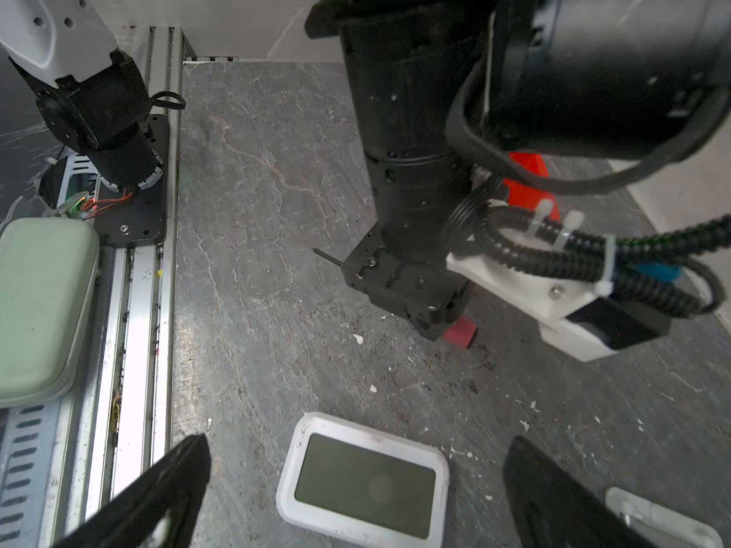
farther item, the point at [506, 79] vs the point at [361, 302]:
The point at [361, 302].
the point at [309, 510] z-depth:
23.2 cm.
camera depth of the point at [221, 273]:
35.2 cm.
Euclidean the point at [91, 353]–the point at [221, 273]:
13.6 cm.
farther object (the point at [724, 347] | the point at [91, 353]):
The point at [724, 347].
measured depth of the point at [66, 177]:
36.9 cm.
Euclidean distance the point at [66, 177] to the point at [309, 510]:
44.7 cm.
